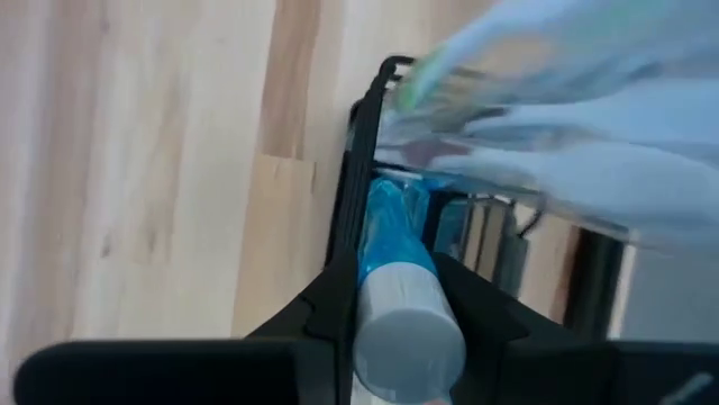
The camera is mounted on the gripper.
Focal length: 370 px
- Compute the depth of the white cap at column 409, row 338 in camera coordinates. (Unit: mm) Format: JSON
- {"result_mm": 68}
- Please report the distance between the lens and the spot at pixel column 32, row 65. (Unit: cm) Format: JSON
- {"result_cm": 21.2}
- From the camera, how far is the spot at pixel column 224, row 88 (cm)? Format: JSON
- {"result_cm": 22.4}
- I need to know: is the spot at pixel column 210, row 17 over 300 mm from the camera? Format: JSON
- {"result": false}
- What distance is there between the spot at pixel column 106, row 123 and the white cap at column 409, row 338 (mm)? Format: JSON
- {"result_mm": 234}
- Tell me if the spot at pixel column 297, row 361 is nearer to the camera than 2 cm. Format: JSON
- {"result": false}
